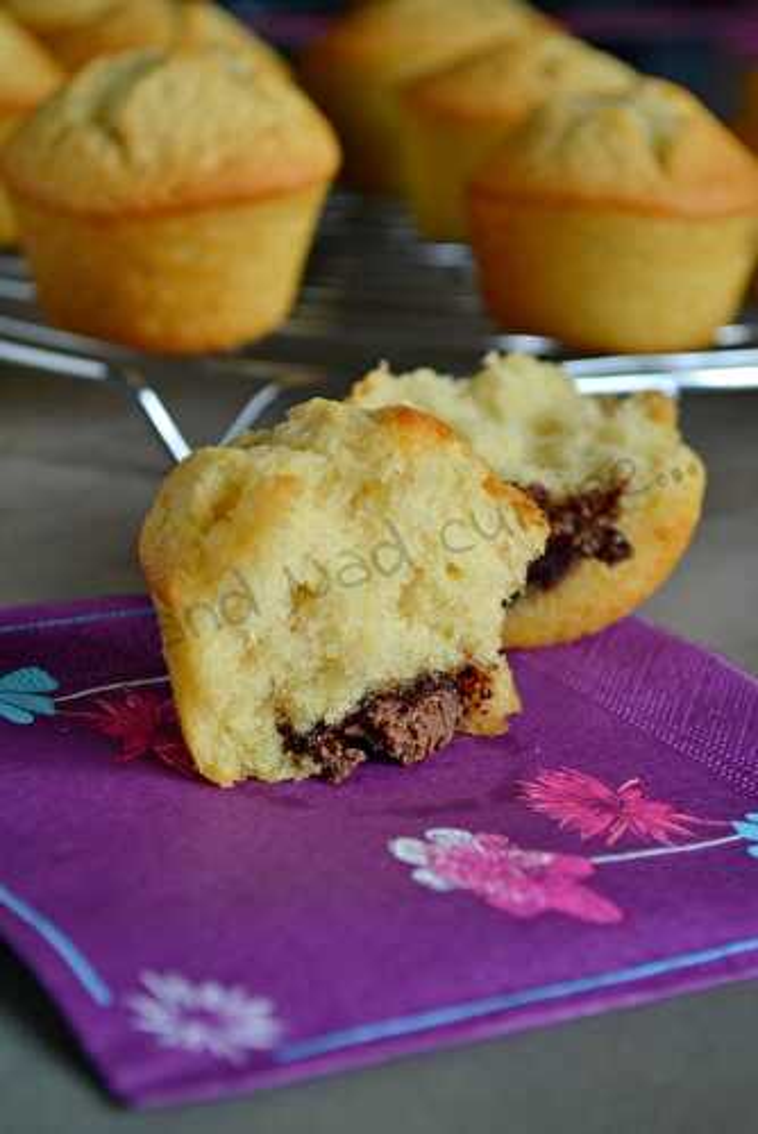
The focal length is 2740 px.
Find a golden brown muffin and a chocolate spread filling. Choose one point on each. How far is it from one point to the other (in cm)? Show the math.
Golden brown muffin: pixel (337, 590), depth ≈ 43.1 cm
Chocolate spread filling: pixel (391, 724), depth ≈ 43.1 cm
Offset across the image ≈ 2.3 cm
Depth offset = 43.1 − 43.1 = 0.0 cm
Distance = √(offset across the image² + depth offset²) = √(2.3² + 0.0²) = 2.3 cm
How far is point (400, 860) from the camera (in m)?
0.396
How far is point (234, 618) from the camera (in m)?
0.426
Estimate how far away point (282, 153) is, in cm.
60.0
